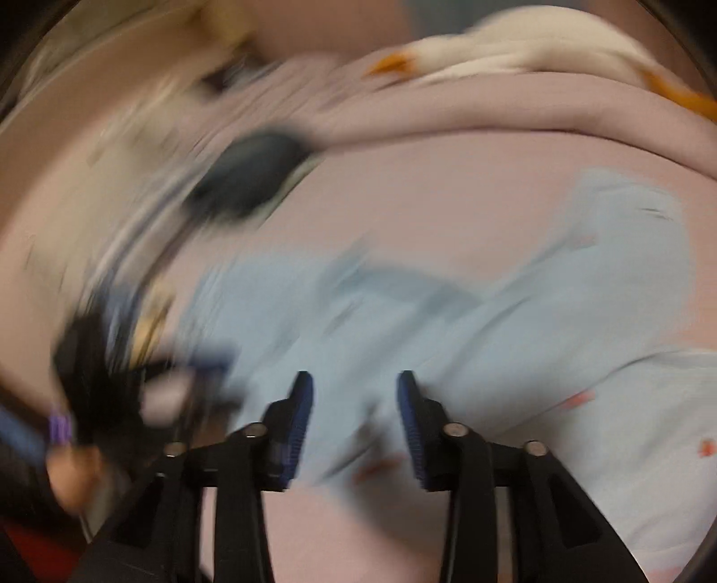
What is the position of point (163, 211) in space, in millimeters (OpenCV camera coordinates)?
(-468, -232, 519)

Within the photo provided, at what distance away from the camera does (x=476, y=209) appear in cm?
25.1

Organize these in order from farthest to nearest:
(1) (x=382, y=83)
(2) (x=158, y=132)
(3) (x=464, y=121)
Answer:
(2) (x=158, y=132) → (1) (x=382, y=83) → (3) (x=464, y=121)

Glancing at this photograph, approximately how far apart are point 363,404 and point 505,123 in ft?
1.426

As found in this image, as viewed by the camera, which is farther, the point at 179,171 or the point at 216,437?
the point at 179,171

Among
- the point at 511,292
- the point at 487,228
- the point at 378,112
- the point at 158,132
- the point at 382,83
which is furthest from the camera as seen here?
the point at 158,132

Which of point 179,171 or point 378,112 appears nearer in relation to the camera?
point 378,112

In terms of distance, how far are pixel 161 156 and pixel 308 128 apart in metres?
0.804

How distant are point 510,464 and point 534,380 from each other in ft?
0.320

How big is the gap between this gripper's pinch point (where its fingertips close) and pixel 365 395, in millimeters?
61

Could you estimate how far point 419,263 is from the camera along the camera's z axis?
0.239 meters

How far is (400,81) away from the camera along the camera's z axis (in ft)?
1.697

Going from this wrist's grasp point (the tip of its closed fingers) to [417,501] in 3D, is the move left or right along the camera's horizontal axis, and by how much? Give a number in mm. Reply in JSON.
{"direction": "right", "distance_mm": 33}

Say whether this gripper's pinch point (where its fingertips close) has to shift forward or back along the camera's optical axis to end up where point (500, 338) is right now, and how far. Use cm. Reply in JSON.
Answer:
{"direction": "forward", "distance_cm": 3.8}

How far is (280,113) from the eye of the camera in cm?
71.6

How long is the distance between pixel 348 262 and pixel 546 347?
0.647 ft

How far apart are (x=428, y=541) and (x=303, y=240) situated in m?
0.336

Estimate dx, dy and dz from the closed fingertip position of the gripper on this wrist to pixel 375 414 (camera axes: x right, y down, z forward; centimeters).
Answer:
(1.0, 3.3, 4.5)

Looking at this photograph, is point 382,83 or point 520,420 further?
point 382,83

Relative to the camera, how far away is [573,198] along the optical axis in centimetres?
20.3

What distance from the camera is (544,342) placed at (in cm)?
15.1

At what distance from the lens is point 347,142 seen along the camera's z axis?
471mm

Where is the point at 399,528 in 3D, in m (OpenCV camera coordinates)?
(0.024, 0.129, 0.123)

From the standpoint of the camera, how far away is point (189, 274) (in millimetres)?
458

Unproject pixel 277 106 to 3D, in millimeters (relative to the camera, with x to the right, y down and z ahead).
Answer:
(-274, -681, 727)

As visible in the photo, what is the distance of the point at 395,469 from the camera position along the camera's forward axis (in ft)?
0.482

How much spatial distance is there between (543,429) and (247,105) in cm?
107.2
